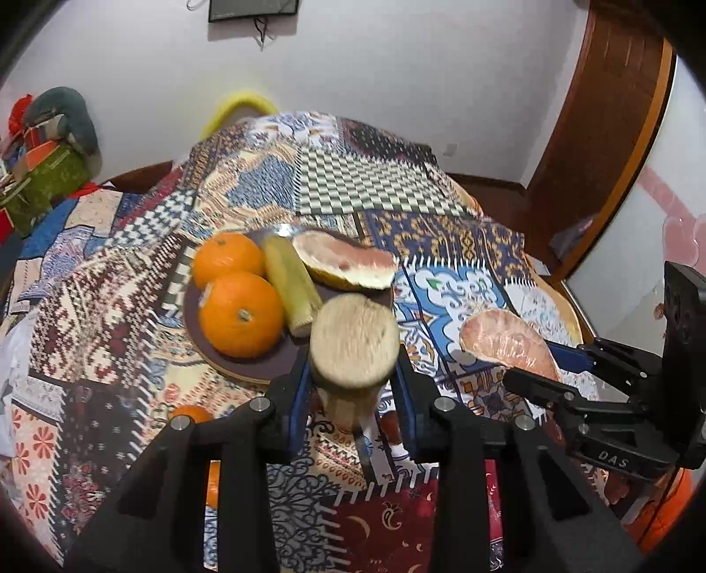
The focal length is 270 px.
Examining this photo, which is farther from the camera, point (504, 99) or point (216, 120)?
point (504, 99)

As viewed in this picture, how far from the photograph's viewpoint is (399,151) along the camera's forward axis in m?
0.550

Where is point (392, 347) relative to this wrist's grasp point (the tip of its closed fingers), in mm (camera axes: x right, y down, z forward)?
(16, -10, -26)

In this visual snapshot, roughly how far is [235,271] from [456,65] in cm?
165.1

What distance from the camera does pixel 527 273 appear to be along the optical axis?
0.343 m

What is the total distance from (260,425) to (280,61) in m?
1.423

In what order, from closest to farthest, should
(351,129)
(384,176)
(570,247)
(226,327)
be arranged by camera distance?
(226,327) → (384,176) → (351,129) → (570,247)

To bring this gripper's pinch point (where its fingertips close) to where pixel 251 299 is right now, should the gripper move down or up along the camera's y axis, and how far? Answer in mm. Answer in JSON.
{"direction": "up", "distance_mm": 25}

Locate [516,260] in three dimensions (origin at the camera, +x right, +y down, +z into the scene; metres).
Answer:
(0.239, -0.035, 0.348)

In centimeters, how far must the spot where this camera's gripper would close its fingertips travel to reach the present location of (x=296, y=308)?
8.1

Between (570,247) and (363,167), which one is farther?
(570,247)

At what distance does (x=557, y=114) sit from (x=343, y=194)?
2.145m

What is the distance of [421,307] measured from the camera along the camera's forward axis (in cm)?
25.6

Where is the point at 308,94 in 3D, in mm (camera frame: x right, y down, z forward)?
(-229, -954, 1101)

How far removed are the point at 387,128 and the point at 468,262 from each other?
135.4 centimetres

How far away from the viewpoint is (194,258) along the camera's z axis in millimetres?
207

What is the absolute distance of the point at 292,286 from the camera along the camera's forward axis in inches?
8.33

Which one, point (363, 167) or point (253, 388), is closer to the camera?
point (253, 388)

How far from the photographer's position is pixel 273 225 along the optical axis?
33.2 cm

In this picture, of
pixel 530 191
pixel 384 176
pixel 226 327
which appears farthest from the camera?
pixel 530 191

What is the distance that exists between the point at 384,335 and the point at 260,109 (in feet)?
4.576

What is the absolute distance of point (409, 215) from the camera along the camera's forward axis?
38.1cm

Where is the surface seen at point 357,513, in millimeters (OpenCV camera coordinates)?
(2, 146, 127)

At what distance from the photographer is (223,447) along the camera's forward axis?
55mm

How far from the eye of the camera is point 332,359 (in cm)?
9.9

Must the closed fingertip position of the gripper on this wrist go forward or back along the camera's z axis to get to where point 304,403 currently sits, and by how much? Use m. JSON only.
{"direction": "back", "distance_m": 0.043}

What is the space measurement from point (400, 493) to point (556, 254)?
5.921ft
